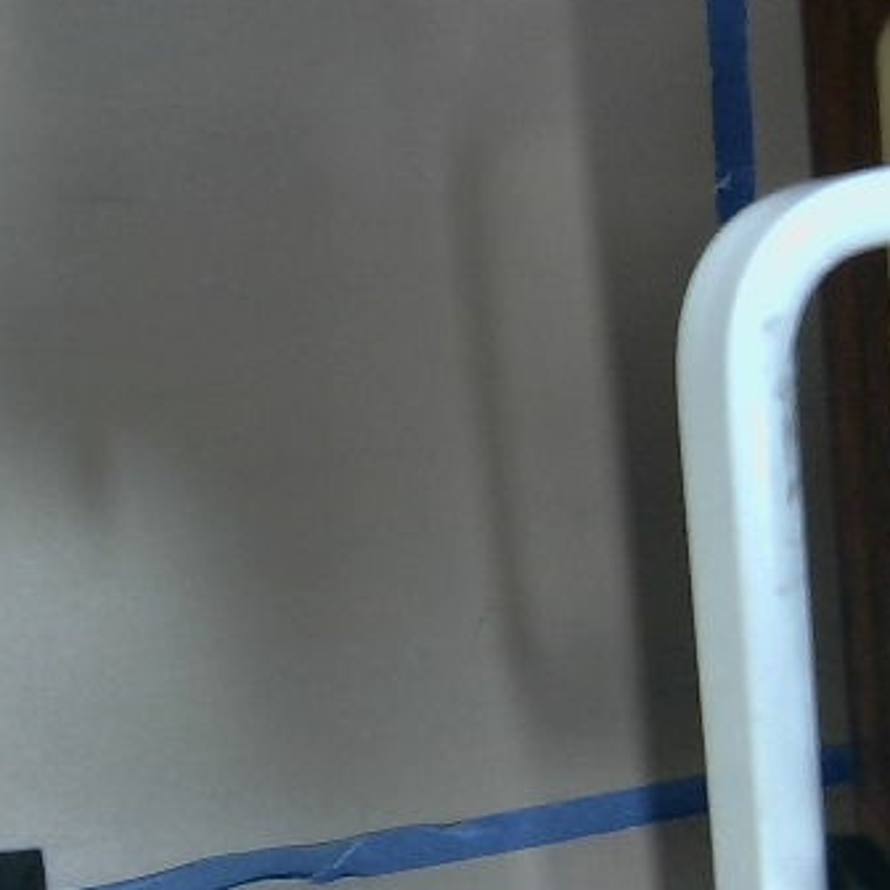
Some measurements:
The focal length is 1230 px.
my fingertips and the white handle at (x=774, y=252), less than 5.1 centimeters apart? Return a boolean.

false

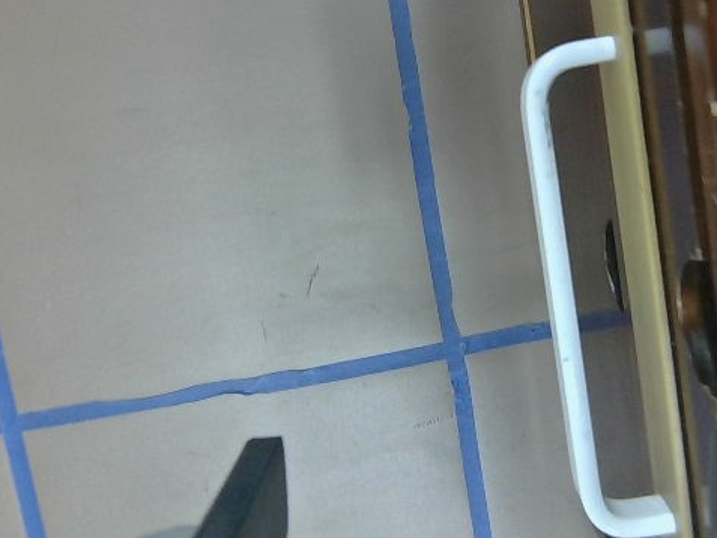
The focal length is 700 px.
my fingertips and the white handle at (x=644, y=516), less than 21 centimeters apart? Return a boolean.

true

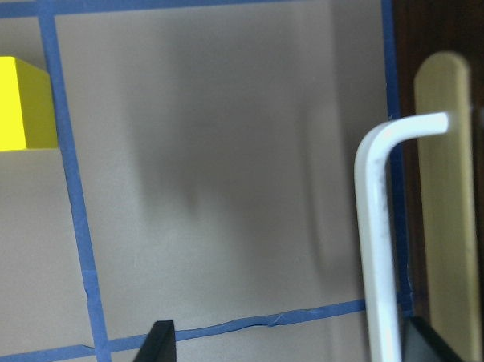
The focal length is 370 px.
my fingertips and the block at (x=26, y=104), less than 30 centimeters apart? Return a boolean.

true

